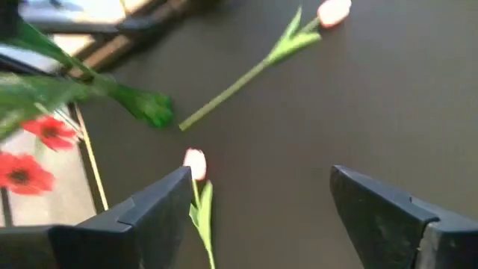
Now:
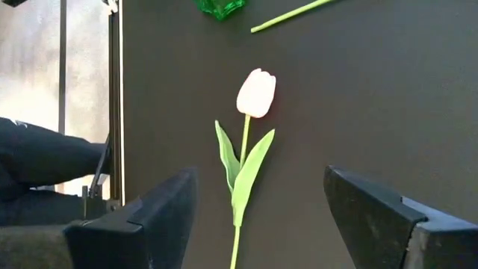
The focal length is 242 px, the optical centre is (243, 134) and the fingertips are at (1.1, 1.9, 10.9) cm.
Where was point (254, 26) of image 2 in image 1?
[181, 123]
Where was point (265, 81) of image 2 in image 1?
[197, 156]
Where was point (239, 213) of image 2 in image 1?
[207, 239]
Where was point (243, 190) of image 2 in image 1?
[204, 224]
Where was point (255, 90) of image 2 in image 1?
[193, 161]
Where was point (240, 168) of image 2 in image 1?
[199, 211]
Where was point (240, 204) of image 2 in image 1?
[205, 232]
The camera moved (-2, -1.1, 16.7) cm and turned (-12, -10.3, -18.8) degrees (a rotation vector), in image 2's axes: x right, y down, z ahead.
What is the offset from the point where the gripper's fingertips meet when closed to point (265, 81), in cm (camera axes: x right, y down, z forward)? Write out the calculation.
Match in image 1: (197, 156)
Lens distortion: small
Without the rotation = (197, 156) rotated by (12, 10.3, 18.8) degrees = (244, 97)
Shift in x = 244 - 265 = -21 px
Pixels from centre = 244 - 243 = 1 px
Depth = (focal length * move right - pixels from centre * move ahead) / shift = (242 * (-2) - 1 * 16.7) / (-21) = (-484 - 16.7) / (-21) = -500.7 / (-21) = 23.8 cm
Right of the camera = (x - centre x) * depth / focal length = (265 - 243) * 23.8 / 242 = 2.2 cm
Down from the camera = (y - centre y) * depth / focal length = (81 - 134) * 23.8 / 242 = -5.2 cm
From the fingertips = (right, down, depth) - fingertips = (2.2, -5.2, 23.8) - (1.1, 1.9, 10.9) = (1.1, -7.1, 12.9) cm
Between the fingers? no
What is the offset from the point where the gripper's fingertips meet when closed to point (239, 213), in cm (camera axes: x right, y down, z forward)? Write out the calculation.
Match in image 1: (207, 239)
Lens distortion: small
Without the rotation = (207, 239) rotated by (12, 10.3, 18.8) degrees = (230, 174)
Shift in y = 174 - 213 = -39 px
Pixels from centre = 174 - 134 = 40 px
Depth = (focal length * move down - pixels from centre * move ahead) / shift = (242 * (-1.1) - 40 * 16.7) / (-39) = (-266.2 - 668) / (-39) = -934.2 / (-39) = 24.0 cm
Right of the camera = (x - centre x) * depth / focal length = (239 - 243) * 24.0 / 242 = -0.4 cm
Down from the camera = (y - centre y) * depth / focal length = (213 - 134) * 24.0 / 242 = 7.8 cm
From the fingertips = (right, down, depth) - fingertips = (-0.4, 7.8, 24.0) - (1.1, 1.9, 10.9) = (-1.5, 5.9, 13.1) cm
Between the fingers? no
